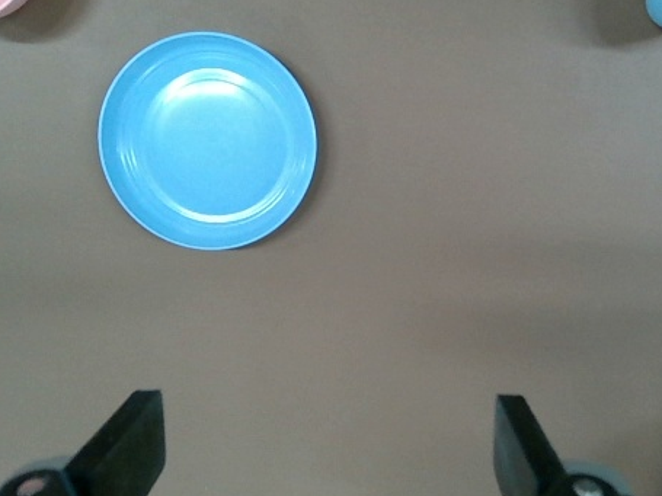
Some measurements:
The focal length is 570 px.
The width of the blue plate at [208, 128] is 199 millimetres.
